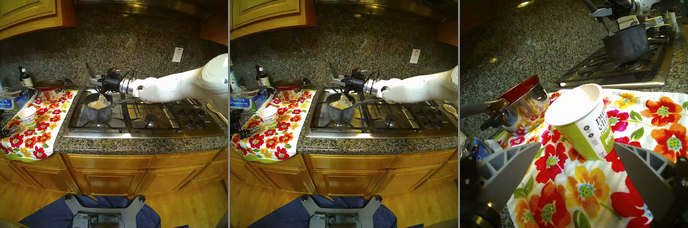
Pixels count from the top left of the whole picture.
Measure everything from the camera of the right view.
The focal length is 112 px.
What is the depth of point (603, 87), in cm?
35.4
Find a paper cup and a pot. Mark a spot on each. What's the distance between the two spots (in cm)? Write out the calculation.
Paper cup: pixel (577, 116), depth ≈ 11.9 cm
Pot: pixel (626, 44), depth ≈ 29.8 cm
Gap across the image ≈ 24.6 cm
Depth gap = 29.8 − 11.9 = 17.9 cm
Total distance = √(gap across the image² + depth gap²) = √(24.6² + 17.9²) = 30.4 cm
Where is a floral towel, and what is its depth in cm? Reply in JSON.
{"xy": [637, 126], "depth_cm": 18.4}
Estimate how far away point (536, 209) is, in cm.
14.5
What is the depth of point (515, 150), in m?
0.084
